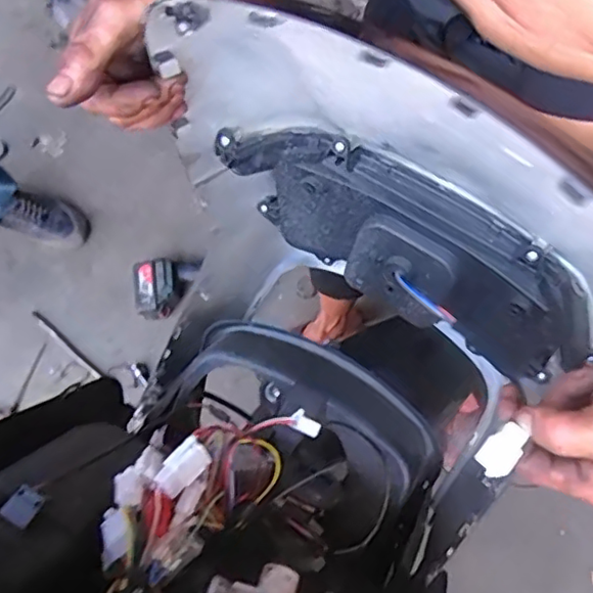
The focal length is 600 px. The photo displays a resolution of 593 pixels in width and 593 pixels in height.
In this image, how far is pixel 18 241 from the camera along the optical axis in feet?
4.624

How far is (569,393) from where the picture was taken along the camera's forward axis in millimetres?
379

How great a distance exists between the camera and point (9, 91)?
4.742ft

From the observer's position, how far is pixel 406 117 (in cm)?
42.6

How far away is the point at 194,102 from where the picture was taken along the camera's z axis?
447mm

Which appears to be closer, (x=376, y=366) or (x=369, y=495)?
(x=369, y=495)

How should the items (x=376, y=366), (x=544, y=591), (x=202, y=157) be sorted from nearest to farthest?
(x=202, y=157), (x=376, y=366), (x=544, y=591)

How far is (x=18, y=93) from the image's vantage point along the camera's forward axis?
144.0cm

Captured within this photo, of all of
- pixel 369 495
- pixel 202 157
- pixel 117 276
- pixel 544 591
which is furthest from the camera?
pixel 117 276

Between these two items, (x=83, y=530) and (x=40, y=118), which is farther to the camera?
(x=40, y=118)

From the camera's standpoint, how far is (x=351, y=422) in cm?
62.6

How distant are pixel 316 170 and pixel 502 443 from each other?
1.006 ft

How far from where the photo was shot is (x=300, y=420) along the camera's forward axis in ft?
1.678

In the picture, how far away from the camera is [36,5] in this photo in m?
1.514

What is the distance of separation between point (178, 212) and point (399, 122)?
3.098 feet

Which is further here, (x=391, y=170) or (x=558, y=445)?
(x=391, y=170)

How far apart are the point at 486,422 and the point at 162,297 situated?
72.2 centimetres

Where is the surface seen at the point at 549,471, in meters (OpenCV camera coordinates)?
(0.149, 0.103, 0.353)

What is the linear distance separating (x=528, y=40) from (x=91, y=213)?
1.179 meters

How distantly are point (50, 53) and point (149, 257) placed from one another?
603 mm

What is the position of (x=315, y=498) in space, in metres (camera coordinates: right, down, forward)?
(0.016, 0.168, 0.511)

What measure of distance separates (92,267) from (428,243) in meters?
0.917

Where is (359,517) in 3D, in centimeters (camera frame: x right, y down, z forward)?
(6.3, 22.0, 60.7)
